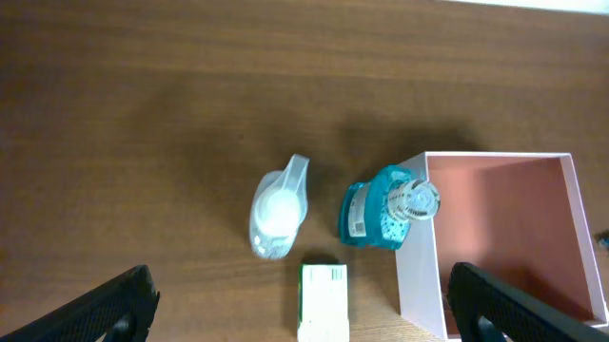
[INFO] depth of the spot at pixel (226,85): 41.1 cm
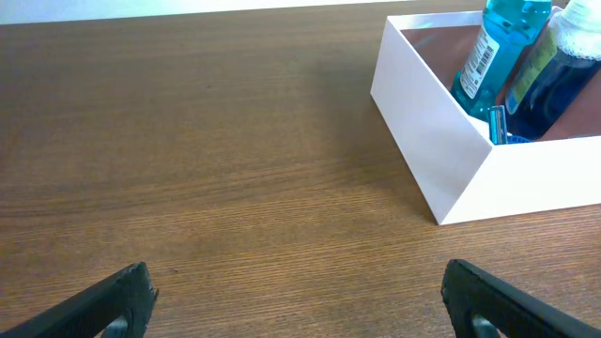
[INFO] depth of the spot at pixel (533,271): 22.8 cm
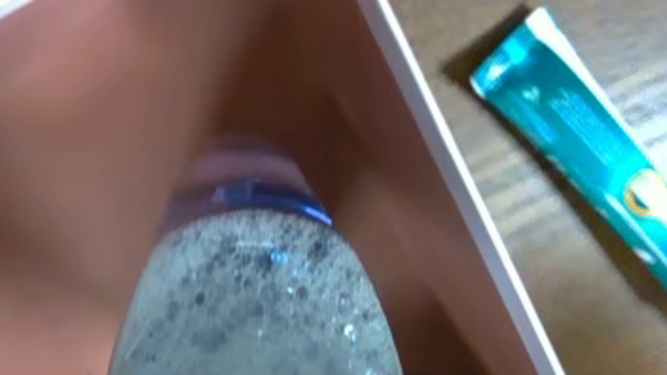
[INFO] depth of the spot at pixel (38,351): 20.4 cm
